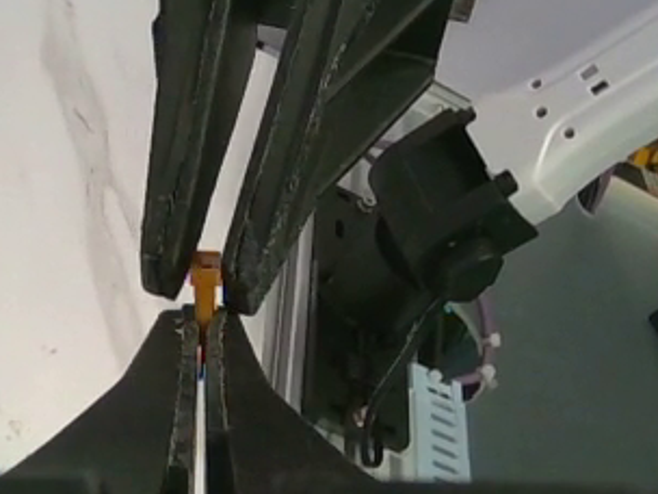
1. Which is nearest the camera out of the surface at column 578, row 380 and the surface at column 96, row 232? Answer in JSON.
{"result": "surface at column 96, row 232"}
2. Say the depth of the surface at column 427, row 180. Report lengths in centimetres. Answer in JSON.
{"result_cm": 48.0}
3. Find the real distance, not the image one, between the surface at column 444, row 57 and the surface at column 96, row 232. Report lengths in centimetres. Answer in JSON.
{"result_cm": 42.8}
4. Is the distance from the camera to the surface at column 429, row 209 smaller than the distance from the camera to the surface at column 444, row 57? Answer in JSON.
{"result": true}
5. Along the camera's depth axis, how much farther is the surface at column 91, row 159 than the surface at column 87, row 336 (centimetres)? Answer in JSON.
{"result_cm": 7.8}
